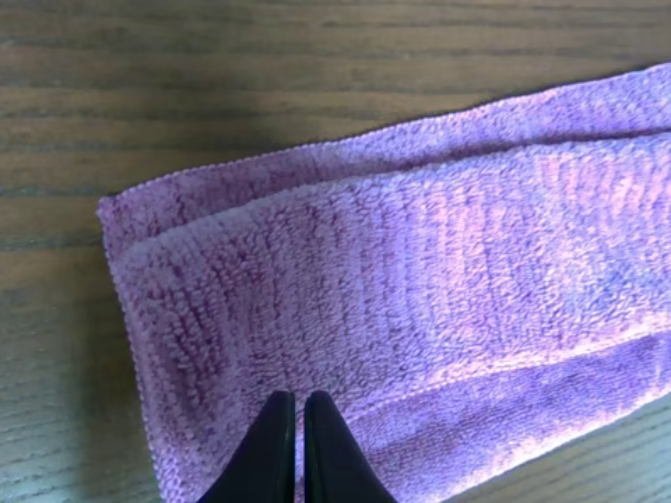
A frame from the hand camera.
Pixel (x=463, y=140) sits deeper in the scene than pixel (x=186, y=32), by 1.0 in.
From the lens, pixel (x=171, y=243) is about 4.7 in away.
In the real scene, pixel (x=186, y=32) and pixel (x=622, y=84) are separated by 6.9 in, point to point.
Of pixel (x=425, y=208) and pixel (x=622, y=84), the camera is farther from pixel (x=622, y=84).
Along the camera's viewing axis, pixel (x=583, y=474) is 6.7 in out.
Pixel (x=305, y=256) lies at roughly 5.1 in from the camera.
